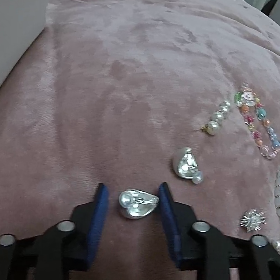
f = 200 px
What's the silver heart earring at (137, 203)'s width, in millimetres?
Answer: Maybe 22mm.
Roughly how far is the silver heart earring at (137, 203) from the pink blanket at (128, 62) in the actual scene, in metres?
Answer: It comes to 0.130m.
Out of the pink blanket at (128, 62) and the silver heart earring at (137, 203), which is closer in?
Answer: Should be the silver heart earring.
